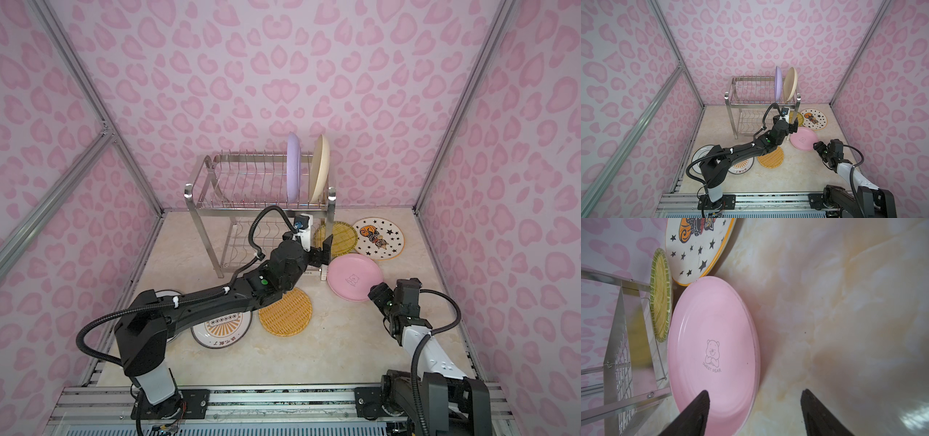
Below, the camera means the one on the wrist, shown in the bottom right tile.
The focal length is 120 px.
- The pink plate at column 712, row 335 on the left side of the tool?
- Yes
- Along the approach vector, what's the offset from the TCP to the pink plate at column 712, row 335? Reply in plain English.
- Depth-wise, along the approach, the pink plate at column 712, row 335 lies in front of the fingers by 0.09 m.
